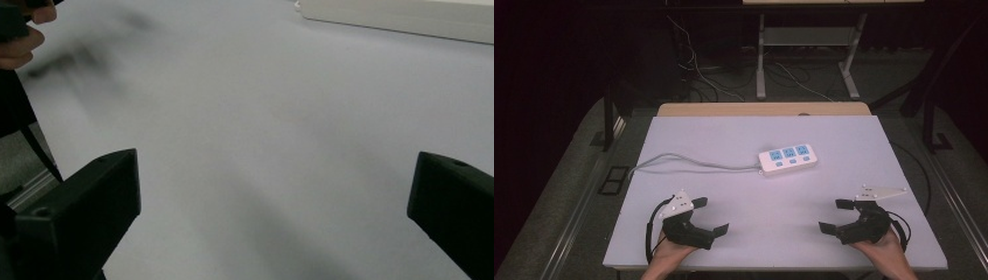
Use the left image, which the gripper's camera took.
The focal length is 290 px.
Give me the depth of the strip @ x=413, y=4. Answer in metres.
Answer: 0.198 m
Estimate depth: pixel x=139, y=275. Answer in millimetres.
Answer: 166 mm
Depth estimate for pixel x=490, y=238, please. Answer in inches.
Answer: 2.7 in
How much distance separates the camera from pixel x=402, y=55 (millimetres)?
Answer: 206 mm
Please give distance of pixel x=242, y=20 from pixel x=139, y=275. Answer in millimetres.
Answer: 242 mm
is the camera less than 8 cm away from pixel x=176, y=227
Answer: nope
